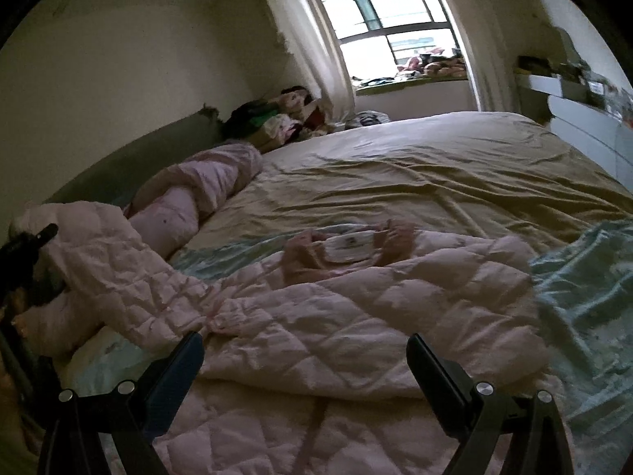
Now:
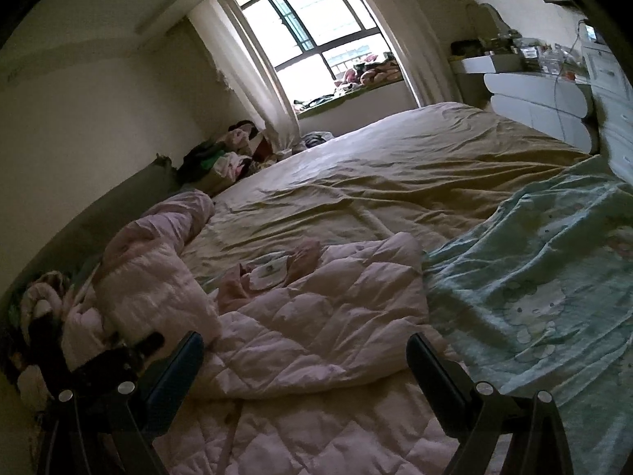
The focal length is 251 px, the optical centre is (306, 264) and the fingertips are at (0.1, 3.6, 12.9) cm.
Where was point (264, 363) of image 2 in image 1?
[371, 357]
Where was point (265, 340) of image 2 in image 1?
[367, 328]
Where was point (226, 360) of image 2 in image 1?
[311, 346]
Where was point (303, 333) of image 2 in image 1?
[415, 325]
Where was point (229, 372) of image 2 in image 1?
[316, 362]
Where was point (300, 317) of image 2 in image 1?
[412, 307]
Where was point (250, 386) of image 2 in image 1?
[349, 384]
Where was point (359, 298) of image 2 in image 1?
[480, 297]
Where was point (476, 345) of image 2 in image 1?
[566, 363]
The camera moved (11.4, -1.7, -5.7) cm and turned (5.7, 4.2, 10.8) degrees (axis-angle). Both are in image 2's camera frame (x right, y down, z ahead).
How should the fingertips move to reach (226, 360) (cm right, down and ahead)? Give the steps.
Match in image 1: (311, 346)
Lens distortion: too large to triangulate
Depth by eye ≈ 29.8 cm
Right of the camera ≈ -10.3 cm
Down from the camera ≈ 12.5 cm
Offset = (right, down, depth) - fingertips = (-10.3, 12.5, 29.8) - (0.1, 3.6, 12.9) = (-10.4, 8.9, 16.9) cm
Is that point where the fingertips would close? no
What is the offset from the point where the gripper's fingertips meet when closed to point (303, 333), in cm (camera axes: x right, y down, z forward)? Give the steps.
Match in image 1: (415, 325)
Lens distortion: too large to triangulate
Depth by eye ≈ 29.8 cm
Right of the camera = (x - centre x) * depth / focal length = (303 - 306) * 29.8 / 251 = -0.4 cm
Down from the camera = (y - centre y) * depth / focal length = (333 - 264) * 29.8 / 251 = 8.2 cm
Offset = (right, down, depth) - fingertips = (-0.4, 8.2, 29.8) - (0.1, 3.6, 12.9) = (-0.5, 4.6, 16.9) cm
Is that point where the fingertips would close? no
